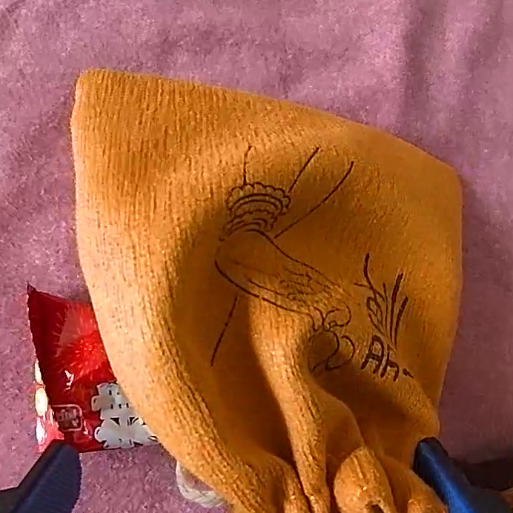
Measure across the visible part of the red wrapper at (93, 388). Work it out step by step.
True size ~ 3.8 cm
Edge pixels: (86, 303), (99, 450)
Size in pixels = sqrt((99 - 86)**2 + (450 - 303)**2) = 148 px
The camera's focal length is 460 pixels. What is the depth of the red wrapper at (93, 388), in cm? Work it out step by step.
Depth = focal length * true size / size in pixels = 460 * 3.8 / 148 = 11.8 cm
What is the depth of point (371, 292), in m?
0.105
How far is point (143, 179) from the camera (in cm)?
9.1
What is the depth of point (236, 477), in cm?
8.3
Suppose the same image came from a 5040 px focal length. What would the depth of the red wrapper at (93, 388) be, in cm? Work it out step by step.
Depth = focal length * true size / size in pixels = 5040 * 3.8 / 148 = 129.4 cm
